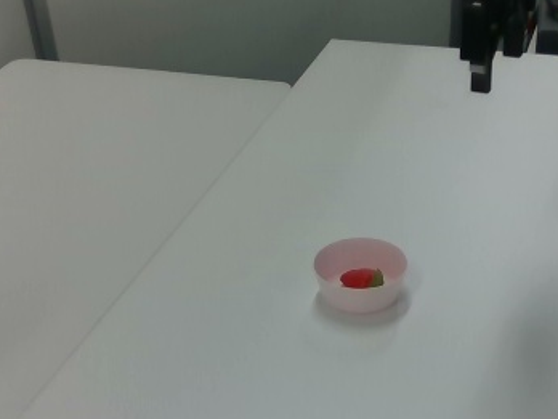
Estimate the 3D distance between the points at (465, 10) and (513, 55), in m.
0.15
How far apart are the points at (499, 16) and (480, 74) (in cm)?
6.1
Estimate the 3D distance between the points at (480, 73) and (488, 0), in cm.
7.5
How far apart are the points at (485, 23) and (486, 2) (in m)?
0.03
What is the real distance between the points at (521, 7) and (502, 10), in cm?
4.8
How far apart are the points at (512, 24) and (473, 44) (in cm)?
9.6
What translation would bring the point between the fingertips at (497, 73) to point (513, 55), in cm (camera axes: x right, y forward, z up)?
2.4, 2.6, 2.6
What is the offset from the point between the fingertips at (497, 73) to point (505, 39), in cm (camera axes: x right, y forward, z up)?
1.4, 1.9, 4.3
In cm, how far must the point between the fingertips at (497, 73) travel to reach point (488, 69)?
5.7
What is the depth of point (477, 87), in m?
1.05
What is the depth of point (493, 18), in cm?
101.6
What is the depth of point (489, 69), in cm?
103.4
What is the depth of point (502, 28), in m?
1.01
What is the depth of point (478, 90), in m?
1.06
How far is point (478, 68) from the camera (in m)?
1.04
